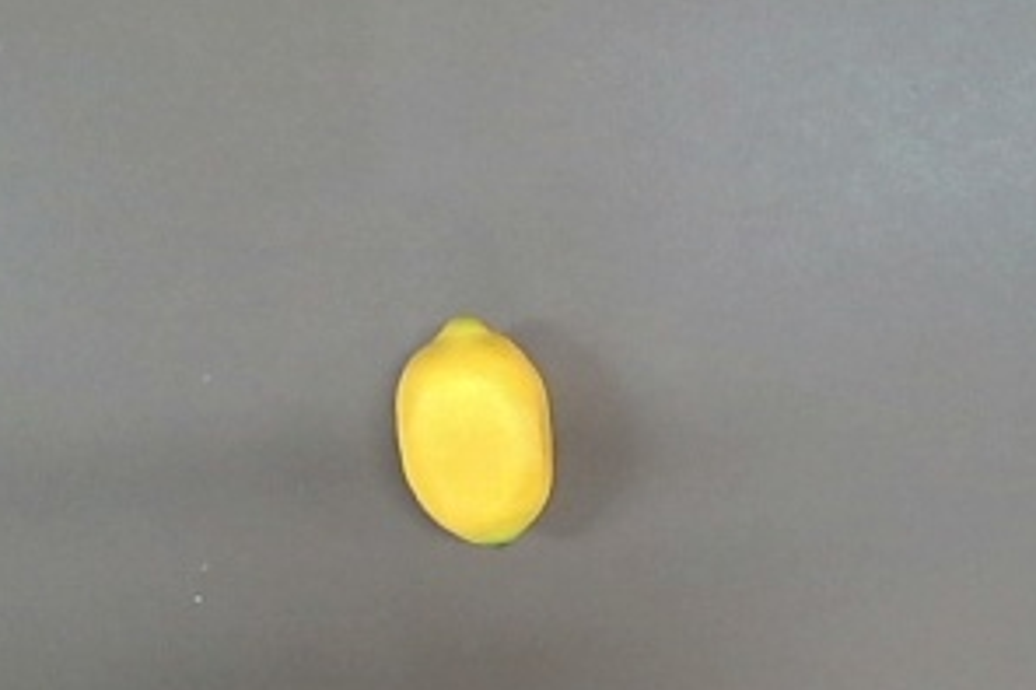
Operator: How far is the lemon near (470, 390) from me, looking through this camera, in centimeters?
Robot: 52.2
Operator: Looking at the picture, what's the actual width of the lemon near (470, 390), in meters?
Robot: 0.059
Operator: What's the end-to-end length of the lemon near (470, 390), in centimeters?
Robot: 8.7
